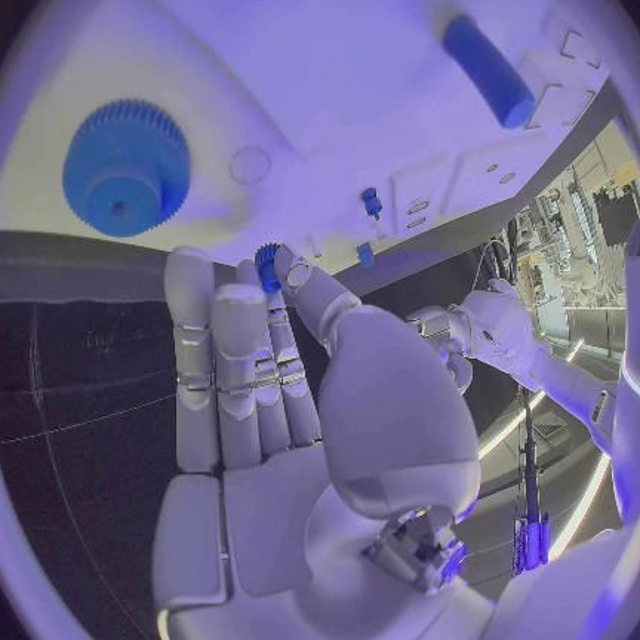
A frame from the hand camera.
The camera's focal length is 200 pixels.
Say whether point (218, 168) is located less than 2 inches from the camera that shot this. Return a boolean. false
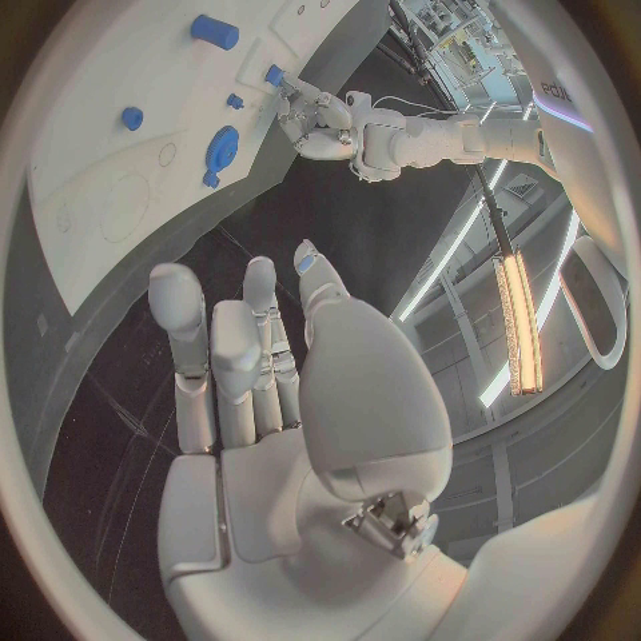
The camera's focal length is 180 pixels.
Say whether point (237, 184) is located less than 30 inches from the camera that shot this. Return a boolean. true
